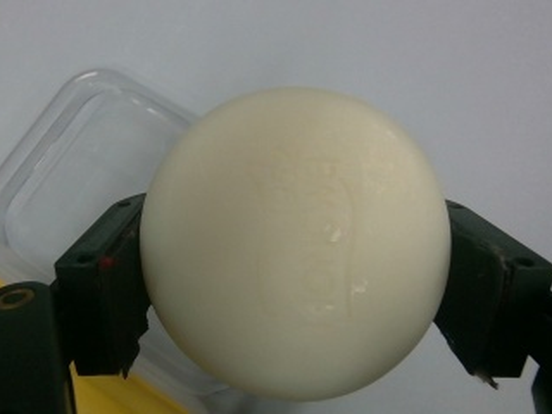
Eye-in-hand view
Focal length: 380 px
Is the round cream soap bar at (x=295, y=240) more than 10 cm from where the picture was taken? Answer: no
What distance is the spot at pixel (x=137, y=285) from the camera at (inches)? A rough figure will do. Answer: 3 in
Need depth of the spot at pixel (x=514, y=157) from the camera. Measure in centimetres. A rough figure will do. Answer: 17 cm
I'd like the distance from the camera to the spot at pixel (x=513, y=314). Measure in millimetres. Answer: 71 mm
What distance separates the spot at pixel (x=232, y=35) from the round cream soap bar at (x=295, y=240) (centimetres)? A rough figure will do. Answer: 15 cm
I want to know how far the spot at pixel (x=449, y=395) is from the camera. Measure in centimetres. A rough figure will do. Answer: 15 cm
